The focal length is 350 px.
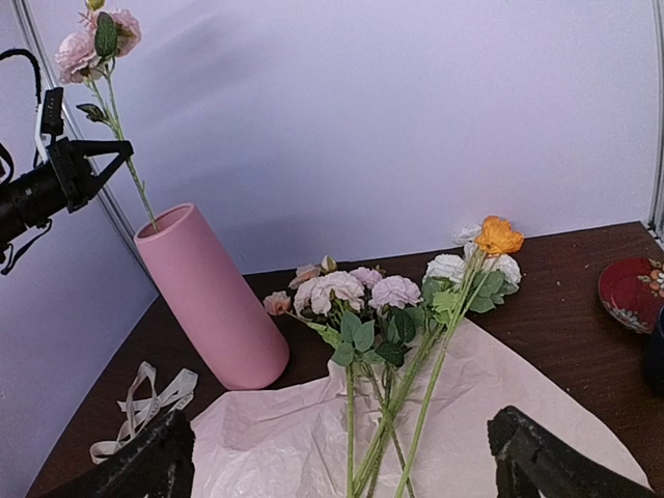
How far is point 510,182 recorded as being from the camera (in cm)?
53.9

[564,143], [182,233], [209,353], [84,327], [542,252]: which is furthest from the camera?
[84,327]

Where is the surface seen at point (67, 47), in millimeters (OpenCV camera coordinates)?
(-306, -227, 273)

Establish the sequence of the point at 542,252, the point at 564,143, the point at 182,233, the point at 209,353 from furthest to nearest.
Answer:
the point at 542,252 → the point at 564,143 → the point at 209,353 → the point at 182,233

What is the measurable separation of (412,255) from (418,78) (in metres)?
0.319

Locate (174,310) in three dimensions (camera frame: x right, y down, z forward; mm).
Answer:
(-204, 80, 406)

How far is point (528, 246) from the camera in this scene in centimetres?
55.6

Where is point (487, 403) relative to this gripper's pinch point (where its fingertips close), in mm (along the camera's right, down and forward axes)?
(171, 125, 260)

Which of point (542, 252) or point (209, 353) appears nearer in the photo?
point (209, 353)

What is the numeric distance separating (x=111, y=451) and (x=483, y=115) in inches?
31.61

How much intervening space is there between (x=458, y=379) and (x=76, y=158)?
51.2cm

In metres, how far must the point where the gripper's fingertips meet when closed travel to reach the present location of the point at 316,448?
0.312

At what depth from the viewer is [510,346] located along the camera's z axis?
40.9 centimetres

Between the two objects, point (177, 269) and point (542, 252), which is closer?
point (177, 269)

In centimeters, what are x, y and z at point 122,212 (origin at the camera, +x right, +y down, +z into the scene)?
(-54.6, -8.8, 78.2)

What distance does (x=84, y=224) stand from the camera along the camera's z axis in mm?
693

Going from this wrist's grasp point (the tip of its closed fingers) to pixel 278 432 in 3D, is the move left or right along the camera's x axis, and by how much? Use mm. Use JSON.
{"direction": "left", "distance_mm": 70}

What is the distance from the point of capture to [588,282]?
1.432ft

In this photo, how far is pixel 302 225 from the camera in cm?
68.4

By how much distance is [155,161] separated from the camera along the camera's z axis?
2.206ft

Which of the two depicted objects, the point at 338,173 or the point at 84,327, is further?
the point at 84,327

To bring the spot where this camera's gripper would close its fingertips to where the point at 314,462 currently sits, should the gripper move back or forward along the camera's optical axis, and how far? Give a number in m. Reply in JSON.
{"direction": "forward", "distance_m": 0.247}

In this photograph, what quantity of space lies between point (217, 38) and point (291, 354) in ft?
1.764

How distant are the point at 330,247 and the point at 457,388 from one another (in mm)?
391

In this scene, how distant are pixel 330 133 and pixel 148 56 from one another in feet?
1.283

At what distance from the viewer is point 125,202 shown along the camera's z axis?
0.762 metres

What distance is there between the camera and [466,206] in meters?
0.585
